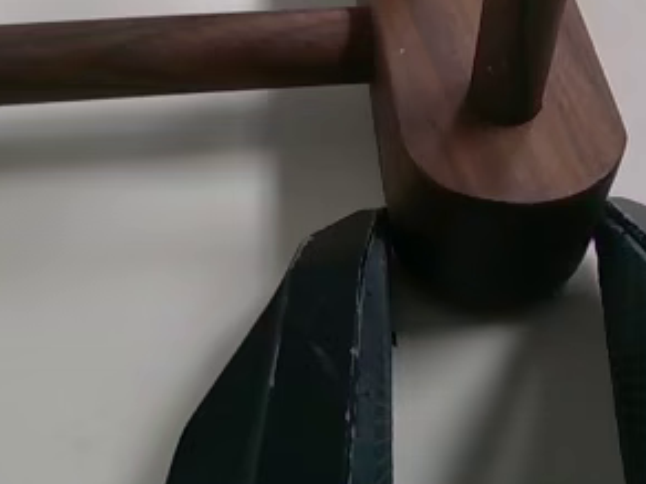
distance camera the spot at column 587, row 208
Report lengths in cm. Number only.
8.6
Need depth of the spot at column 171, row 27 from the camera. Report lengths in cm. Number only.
10.5
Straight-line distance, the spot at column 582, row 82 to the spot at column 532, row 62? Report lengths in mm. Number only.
12
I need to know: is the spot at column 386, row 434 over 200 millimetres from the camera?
nope
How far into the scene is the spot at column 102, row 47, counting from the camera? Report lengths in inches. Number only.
4.1
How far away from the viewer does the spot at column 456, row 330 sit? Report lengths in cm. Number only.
10.3
